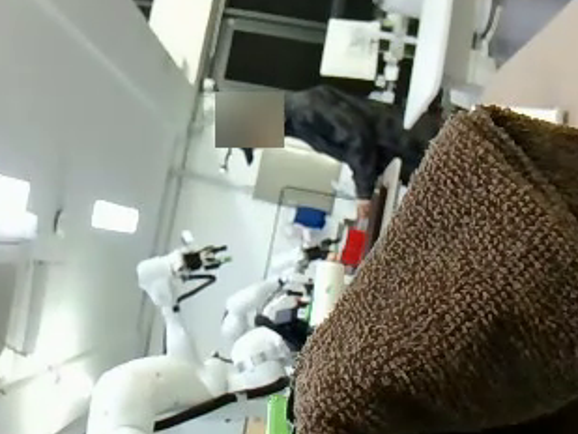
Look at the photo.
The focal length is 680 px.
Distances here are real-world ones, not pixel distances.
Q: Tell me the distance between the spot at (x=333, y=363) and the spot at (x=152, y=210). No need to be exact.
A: About 5.8 meters
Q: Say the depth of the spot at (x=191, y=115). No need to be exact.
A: About 6.4 meters
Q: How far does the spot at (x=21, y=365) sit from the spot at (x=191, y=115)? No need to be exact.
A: About 3.4 meters
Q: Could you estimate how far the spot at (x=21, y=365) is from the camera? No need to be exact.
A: About 3.7 meters
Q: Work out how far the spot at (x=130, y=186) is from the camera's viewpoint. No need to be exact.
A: About 5.1 meters
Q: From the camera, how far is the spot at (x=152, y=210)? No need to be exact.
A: About 5.8 meters
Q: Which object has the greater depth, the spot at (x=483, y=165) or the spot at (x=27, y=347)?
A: The spot at (x=27, y=347)
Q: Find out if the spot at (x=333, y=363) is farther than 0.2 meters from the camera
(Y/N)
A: N
